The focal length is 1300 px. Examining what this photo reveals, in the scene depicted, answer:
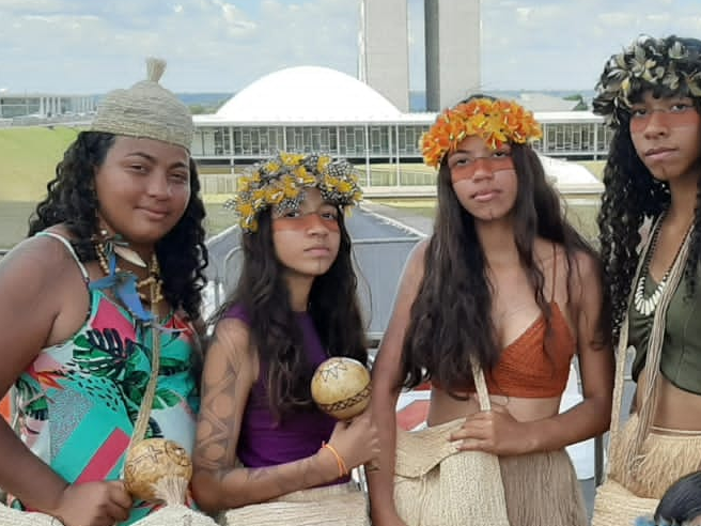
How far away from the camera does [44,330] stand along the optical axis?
2767mm

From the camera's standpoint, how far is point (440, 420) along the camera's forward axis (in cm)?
320

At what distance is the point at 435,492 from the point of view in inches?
121

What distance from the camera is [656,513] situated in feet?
8.45

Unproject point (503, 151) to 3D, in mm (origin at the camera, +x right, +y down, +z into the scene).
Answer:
(366, -265, 3096)

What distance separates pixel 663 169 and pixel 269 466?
1.15 meters

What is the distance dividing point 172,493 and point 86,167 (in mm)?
767

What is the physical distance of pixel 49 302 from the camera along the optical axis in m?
2.77

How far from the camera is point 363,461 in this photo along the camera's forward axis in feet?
9.76

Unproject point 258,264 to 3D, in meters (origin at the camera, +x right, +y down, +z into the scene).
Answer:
(-0.21, 0.01, 3.05)

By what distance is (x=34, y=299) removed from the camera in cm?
275

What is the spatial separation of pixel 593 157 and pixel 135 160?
6266 centimetres

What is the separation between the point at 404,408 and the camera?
19.6 ft

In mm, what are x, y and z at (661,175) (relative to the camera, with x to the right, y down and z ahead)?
(735, -206, 3036)

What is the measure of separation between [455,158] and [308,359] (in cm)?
59

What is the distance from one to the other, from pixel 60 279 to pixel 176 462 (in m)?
0.46

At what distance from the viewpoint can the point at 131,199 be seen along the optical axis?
2874mm

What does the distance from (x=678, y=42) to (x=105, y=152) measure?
4.32ft
